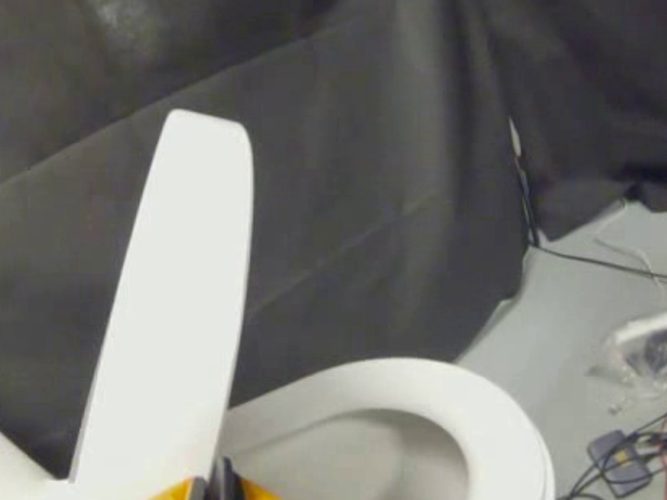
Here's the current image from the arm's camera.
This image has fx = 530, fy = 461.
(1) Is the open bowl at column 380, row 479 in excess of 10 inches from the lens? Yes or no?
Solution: yes
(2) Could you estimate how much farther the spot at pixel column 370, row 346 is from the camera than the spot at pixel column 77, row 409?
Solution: 9.5 inches
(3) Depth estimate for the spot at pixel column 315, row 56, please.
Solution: 31.3 inches
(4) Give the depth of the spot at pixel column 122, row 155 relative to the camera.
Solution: 25.4 inches
